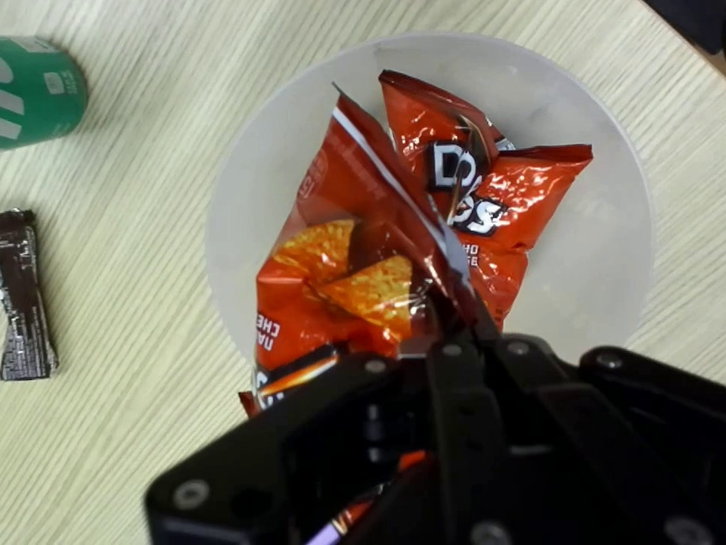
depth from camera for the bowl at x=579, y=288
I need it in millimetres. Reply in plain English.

Estimated at 340 mm.

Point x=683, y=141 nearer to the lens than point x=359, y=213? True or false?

false

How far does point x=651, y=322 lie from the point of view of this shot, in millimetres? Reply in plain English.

Somewhere near 345 mm.

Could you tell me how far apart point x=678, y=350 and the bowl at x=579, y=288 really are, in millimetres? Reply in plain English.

approx 76 mm

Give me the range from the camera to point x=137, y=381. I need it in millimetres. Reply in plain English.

About 403 mm from the camera.

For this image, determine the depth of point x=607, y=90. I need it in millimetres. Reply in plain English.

I'd estimate 301 mm.

